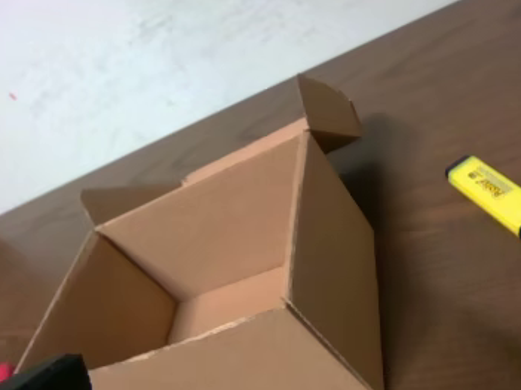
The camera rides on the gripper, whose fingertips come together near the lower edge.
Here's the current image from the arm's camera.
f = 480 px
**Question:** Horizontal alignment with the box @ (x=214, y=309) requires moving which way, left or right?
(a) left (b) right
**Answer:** a

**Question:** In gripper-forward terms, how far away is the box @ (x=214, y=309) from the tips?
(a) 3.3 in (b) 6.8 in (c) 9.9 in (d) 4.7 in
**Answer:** c

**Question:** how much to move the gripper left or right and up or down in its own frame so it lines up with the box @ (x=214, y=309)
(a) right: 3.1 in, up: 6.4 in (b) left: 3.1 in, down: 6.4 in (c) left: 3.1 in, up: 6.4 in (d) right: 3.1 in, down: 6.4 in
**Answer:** b

